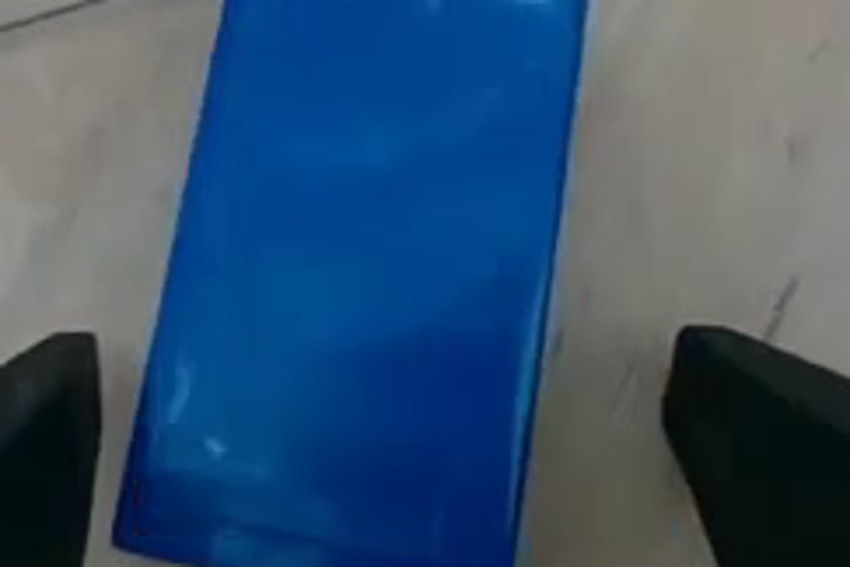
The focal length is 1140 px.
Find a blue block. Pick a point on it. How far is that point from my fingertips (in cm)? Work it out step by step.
Where the fingertips would meet: at (387, 367), depth: about 11.0 cm
Blue block: at (358, 260), depth: about 10.3 cm
Ahead = object depth - fingertip depth = 10.3 - 11.0 = -0.7 cm
Right of the fingertips: about -0.3 cm
Down from the fingertips: about -1.1 cm
Distance = sqrt(ahead^2 + right^2 + down^2) = sqrt((-0.7)^2 + (-0.3)^2 + (-1.1)^2) = 1.3 cm
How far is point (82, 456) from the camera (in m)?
0.10
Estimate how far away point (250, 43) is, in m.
0.11
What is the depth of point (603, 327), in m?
0.12
